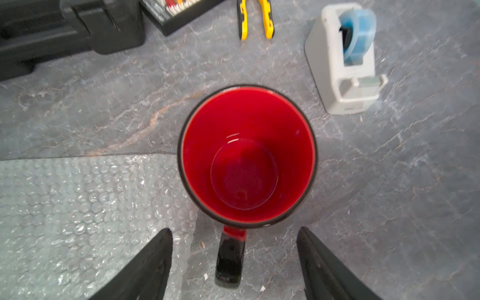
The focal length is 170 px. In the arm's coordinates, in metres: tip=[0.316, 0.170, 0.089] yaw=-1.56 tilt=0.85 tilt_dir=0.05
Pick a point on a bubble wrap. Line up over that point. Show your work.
Bubble wrap: at (84, 209)
Spot straight below the gripper: (240, 231)
Error right in the picture ~ -0.173 m
Error up in the picture ~ 0.019 m
Picture right, in the arm's axes = (cos(yaw), sin(yaw)) = (cos(-1.56), sin(-1.56)) = (0.011, -1.000)
Picture up, in the arm's axes = (-sin(yaw), cos(yaw)) = (1.000, 0.011)
Move = error right * picture right + error up * picture up = -0.173 * (0.011, -1.000) + 0.019 * (1.000, 0.011) = (0.017, 0.173) m
Target = tip + move = (0.316, 0.170) + (0.017, 0.173) = (0.333, 0.343) m
Length of the move = sqrt(0.017**2 + 0.173**2) = 0.174 m
Already lined up (within 0.02 m)? 0.174 >= 0.02, so no
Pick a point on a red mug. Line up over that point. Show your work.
Red mug: at (247, 147)
Spot straight below the gripper: (240, 231)
Error right in the picture ~ 0.008 m
Error up in the picture ~ 0.078 m
Picture right, in the arm's axes = (cos(yaw), sin(yaw)) = (cos(-1.56), sin(-1.56)) = (0.011, -1.000)
Picture up, in the arm's axes = (-sin(yaw), cos(yaw)) = (1.000, 0.011)
Move = error right * picture right + error up * picture up = 0.008 * (0.011, -1.000) + 0.078 * (1.000, 0.011) = (0.078, -0.007) m
Target = tip + move = (0.316, 0.170) + (0.078, -0.007) = (0.394, 0.163) m
Length of the move = sqrt(0.078**2 + (-0.007)**2) = 0.078 m
Already lined up (within 0.02 m)? 0.078 >= 0.02, so no
